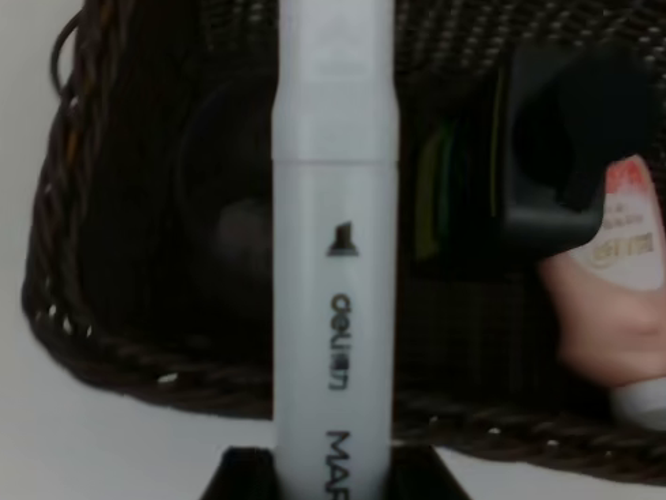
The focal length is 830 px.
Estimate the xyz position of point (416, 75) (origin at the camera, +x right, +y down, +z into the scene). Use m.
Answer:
(0.037, -0.078, 0.375)

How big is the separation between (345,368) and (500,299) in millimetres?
280

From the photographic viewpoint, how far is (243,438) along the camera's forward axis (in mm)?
335

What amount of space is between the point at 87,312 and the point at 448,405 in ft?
0.37

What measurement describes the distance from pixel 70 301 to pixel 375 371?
0.536ft

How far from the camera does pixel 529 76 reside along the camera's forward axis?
0.27m

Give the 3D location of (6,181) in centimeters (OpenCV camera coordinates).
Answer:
(-13.4, -2.8, 33.8)

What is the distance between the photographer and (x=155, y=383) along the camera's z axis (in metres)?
0.24

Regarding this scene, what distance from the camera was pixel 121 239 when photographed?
0.30m

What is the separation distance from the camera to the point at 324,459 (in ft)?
0.32

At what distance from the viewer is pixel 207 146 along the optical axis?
13.78 inches

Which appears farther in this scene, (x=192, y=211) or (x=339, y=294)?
(x=192, y=211)

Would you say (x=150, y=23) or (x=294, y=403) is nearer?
(x=294, y=403)

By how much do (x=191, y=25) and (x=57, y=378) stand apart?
155 mm

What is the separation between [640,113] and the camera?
24.2 cm

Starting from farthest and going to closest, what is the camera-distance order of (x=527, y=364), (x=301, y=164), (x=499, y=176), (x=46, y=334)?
(x=527, y=364) → (x=499, y=176) → (x=46, y=334) → (x=301, y=164)

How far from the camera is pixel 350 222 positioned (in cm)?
9.4

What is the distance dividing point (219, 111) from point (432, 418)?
171mm

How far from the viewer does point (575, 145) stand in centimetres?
24.0

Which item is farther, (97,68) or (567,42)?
(567,42)

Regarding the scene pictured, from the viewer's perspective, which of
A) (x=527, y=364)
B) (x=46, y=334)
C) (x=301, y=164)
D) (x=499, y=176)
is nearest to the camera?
(x=301, y=164)

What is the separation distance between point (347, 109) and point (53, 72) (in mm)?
280

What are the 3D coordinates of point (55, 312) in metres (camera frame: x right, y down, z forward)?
(-0.080, 0.018, 0.235)
